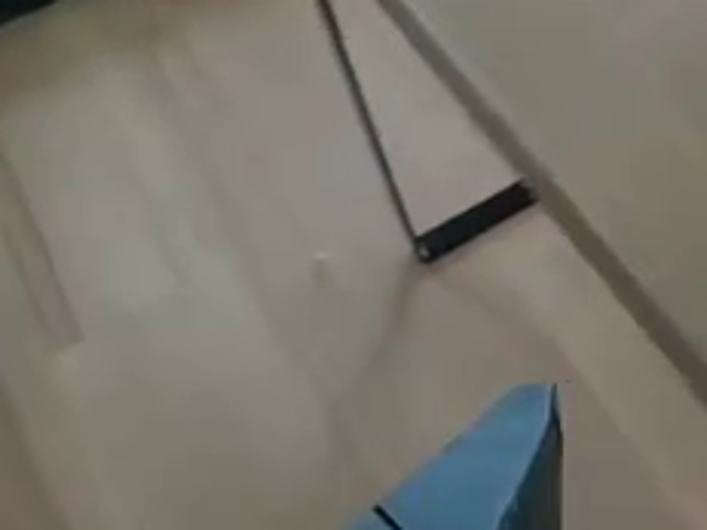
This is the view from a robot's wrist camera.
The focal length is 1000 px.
* **nearer of point (62, 258) and point (212, 473):** point (212, 473)
* **point (662, 519) camera depth:** 261 mm
* **Euclidean distance point (172, 16) to point (503, 237):** 186 mm
* **point (472, 145) distance to camera:** 355 mm
* **farther from viewpoint point (172, 16) vs point (503, 237):** point (172, 16)
* **true distance point (472, 145) to point (313, 29):** 95 mm
* **point (313, 29) z-depth:** 412 mm
* **measured distance point (62, 258) to point (212, 473):** 106 mm
